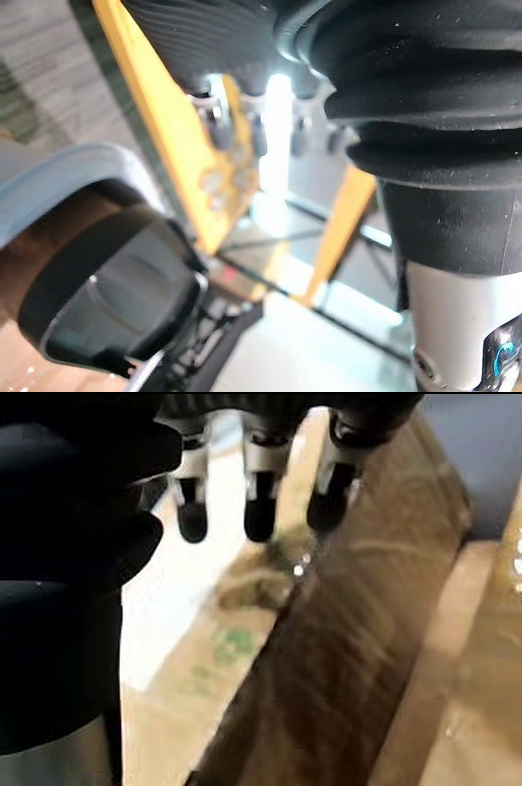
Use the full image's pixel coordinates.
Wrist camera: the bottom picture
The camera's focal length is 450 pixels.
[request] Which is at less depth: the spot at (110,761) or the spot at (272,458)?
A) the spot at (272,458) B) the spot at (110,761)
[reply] B)
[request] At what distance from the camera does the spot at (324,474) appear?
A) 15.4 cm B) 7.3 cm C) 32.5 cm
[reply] A)
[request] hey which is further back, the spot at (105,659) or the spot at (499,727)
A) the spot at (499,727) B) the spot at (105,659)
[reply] A)
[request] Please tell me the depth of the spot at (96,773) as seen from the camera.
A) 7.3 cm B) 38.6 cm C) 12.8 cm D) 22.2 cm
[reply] A)
